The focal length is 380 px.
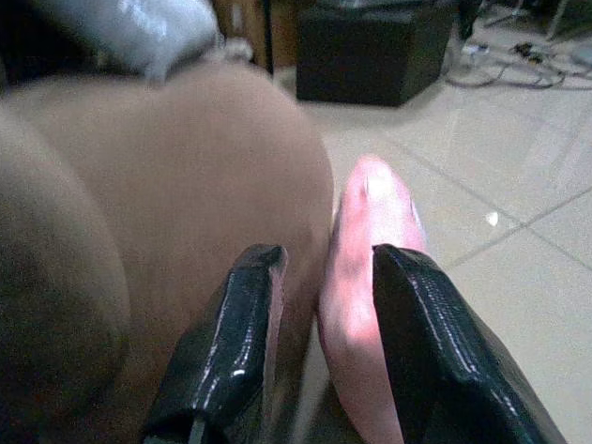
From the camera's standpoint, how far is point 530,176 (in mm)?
1053

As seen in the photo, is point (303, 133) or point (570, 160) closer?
point (303, 133)

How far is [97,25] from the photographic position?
0.55 m

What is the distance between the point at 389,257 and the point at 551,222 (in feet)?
3.36

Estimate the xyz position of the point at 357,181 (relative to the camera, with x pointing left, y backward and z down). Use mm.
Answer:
(-73, -452, -48)

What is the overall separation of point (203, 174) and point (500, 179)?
92.3 centimetres

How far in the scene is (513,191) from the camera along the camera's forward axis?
1.00 meters

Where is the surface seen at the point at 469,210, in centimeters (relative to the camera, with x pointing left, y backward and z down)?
(-43.2, -95.0, -2.8)

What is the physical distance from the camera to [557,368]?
2.087 ft

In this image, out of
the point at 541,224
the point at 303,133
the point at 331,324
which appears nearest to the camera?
the point at 331,324

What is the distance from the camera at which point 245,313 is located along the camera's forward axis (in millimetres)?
65

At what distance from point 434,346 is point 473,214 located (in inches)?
38.31

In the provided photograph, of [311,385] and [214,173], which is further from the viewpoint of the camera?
[311,385]

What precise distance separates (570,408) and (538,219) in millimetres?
481

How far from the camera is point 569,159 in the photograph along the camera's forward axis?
3.660ft

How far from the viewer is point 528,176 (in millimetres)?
1049

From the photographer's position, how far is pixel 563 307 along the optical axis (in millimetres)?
739

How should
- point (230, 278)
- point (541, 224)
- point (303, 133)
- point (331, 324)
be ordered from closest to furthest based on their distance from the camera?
point (230, 278) < point (331, 324) < point (303, 133) < point (541, 224)

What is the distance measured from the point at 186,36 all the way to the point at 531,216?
34.19 inches

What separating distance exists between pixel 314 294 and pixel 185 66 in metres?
0.45

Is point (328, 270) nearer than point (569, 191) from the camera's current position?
Yes

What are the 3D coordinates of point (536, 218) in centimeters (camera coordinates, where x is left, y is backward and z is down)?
(-58.7, -92.9, -0.9)

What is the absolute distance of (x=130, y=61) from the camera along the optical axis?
1.823ft
